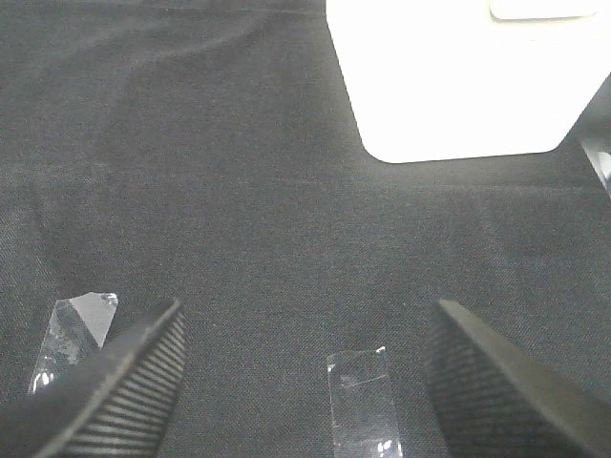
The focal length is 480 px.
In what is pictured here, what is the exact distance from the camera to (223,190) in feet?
1.55

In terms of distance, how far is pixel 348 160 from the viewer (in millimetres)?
506

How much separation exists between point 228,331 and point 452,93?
0.910 ft

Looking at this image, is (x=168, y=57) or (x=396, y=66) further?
(x=168, y=57)

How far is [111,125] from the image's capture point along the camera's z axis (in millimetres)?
523

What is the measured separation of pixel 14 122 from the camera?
519mm

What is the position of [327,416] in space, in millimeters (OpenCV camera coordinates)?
(16, 147, 346)

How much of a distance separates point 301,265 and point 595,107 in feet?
1.36

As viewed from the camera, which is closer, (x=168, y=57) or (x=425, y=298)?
(x=425, y=298)

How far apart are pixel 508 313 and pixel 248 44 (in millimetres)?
452

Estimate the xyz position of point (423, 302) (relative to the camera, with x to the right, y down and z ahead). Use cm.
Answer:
(9.9, 7.6, 40.5)

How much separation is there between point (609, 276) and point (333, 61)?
1.278ft

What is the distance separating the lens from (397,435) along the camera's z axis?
0.34 metres

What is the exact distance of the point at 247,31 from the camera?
0.65 metres

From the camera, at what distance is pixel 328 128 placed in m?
0.54

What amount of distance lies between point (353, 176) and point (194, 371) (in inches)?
9.59

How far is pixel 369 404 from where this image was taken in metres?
0.35

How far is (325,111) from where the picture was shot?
1.819ft

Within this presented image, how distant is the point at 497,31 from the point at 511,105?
0.10m

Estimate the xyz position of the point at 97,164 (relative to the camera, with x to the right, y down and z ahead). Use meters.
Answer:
(-0.211, -0.049, 0.488)
